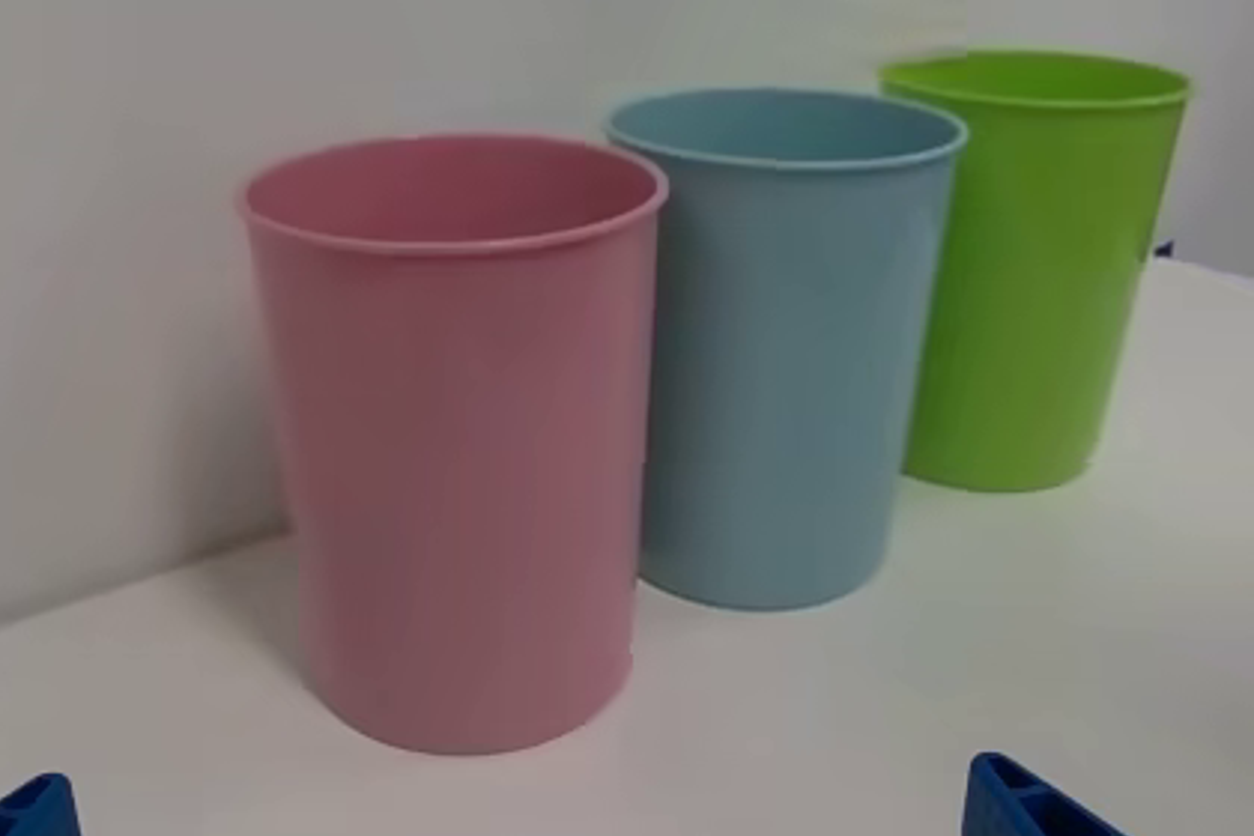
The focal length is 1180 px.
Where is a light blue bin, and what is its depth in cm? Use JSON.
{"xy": [792, 273], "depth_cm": 49.6}
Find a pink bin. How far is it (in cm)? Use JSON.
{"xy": [461, 386], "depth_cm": 40.9}
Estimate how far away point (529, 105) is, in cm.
62.0
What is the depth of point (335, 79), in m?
0.559
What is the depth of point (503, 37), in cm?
59.6
